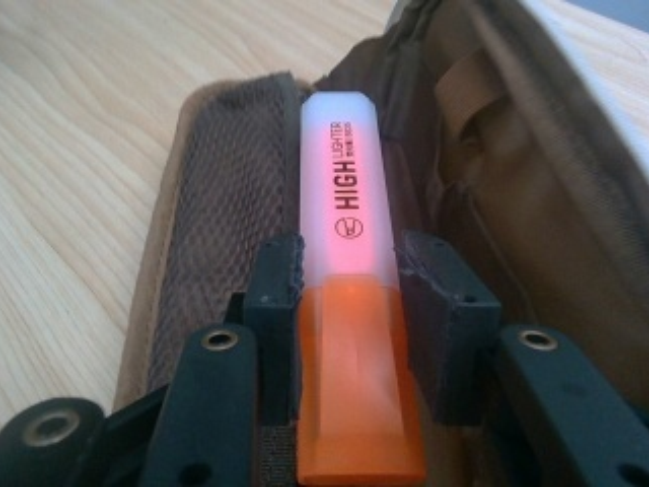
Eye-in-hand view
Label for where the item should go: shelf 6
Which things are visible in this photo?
The photo shows a highlighter, an open brown fabric case, a dark gripper and a light wood-grain surface.

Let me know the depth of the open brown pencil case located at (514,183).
Approx. 4.9 in

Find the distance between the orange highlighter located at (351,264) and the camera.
Approx. 3.7 in

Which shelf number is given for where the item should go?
The item should go on shelf 6.

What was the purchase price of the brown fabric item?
The photo cannot show its price.

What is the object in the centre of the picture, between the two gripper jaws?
It is a highlighter with an orange lower part and a pale pink upper part.

